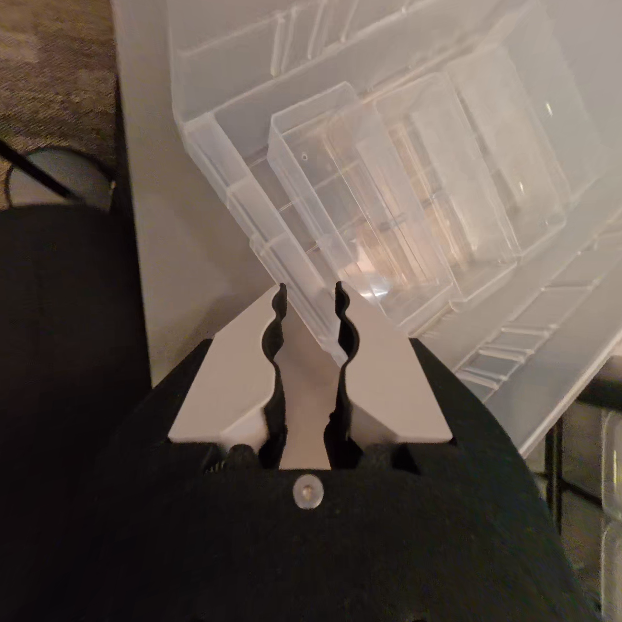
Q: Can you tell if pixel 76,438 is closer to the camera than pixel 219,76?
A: no
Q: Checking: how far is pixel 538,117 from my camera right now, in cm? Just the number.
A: 22.9
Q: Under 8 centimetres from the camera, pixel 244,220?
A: no
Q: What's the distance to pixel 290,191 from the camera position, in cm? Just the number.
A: 17.4
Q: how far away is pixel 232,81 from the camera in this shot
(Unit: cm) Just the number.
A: 11.8
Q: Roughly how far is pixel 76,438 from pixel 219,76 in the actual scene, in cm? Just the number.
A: 20.2
